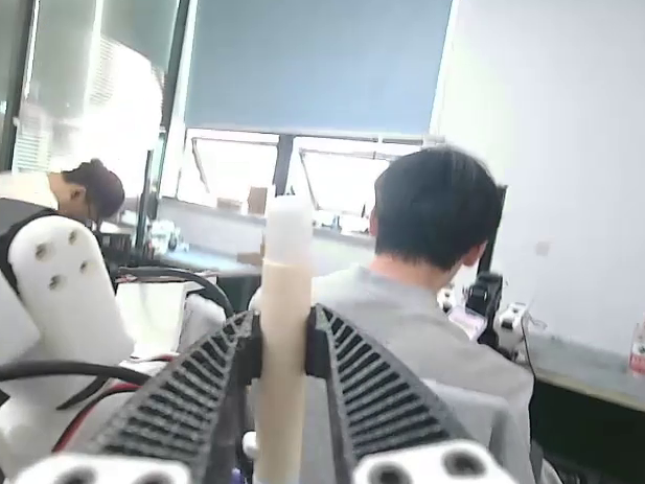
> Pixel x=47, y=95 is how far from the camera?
~263.8 cm
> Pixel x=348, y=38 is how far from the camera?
~244.0 cm
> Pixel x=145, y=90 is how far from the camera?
~300.7 cm
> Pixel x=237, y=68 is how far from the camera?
~284.7 cm
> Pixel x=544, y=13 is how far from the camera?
~193.4 cm
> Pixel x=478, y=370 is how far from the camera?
~59.5 cm
